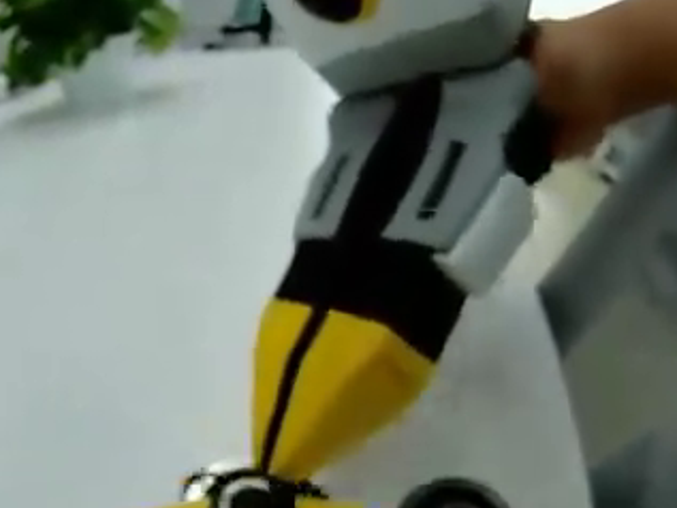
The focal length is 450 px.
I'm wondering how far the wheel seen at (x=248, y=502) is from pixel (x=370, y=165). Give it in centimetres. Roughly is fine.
11 centimetres

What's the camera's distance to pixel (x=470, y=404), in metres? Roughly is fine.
0.18 metres

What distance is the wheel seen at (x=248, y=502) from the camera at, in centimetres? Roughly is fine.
11 centimetres

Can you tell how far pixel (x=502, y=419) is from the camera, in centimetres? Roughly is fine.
18 centimetres

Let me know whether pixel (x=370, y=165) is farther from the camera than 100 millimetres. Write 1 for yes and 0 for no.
1

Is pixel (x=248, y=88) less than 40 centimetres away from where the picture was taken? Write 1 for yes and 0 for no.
0

